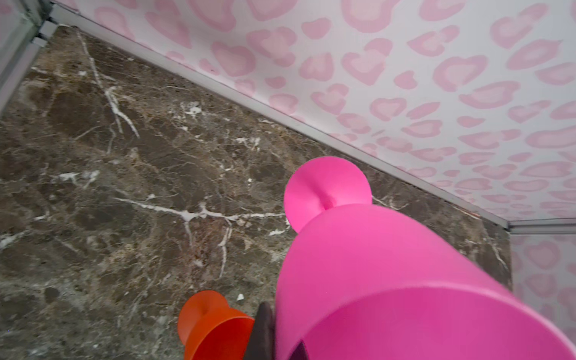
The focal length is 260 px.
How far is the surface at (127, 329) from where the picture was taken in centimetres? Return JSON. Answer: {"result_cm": 32.8}
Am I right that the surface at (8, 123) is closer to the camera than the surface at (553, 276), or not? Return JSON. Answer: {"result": true}
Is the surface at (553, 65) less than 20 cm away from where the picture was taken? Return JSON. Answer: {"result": false}
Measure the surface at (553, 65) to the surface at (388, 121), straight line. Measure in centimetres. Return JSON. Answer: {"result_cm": 20.8}
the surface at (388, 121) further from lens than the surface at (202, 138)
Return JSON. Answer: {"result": true}
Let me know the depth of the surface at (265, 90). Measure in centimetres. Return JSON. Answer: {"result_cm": 46.1}
